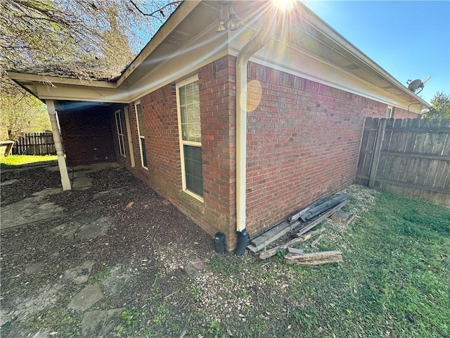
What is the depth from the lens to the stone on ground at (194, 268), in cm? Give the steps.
Edges: (187, 274), (201, 260)
Real span parallel to the image plane ≈ 26.3 cm
Apparent span = √((201 − 187)² + (274 − 260)²) = 20 px
Focal length ≈ 180 px
Depth = focal length × real span ÷ apparent span = 180 × 26.3 ÷ 20 = 236.7 cm
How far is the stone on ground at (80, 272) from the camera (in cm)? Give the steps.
Edges: (64, 276), (94, 263)
Real span parallel to the image plane ≈ 42.0 cm
Apparent span = √((94 − 64)² + (276 − 263)²) = 33 px
Depth = focal length × real span ÷ apparent span = 180 × 42.0 ÷ 33 = 229.1 cm
